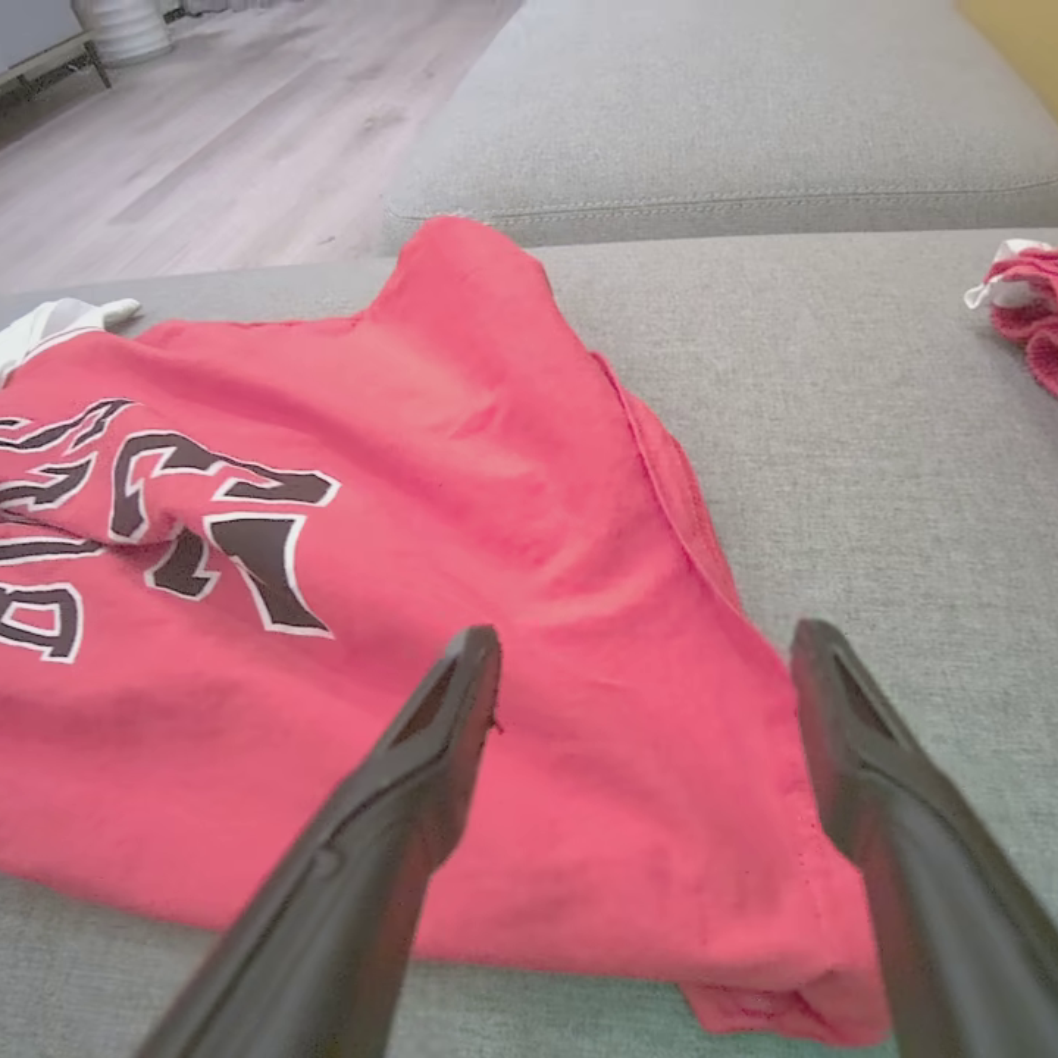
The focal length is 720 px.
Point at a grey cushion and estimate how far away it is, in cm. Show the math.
Position in the image: (656, 119)
Edge pixels: (429, 125), (1040, 108)
Size in pixels = √((1040 - 429)² + (125 - 108)²) = 611 px
Real size ≈ 49.9 cm
Distance from the camera = focal length × real size / size in pixels = 720 × 49.9 / 611 = 58.8 cm
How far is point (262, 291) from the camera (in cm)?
37.6
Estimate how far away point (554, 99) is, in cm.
59.1
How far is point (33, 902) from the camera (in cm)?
17.6
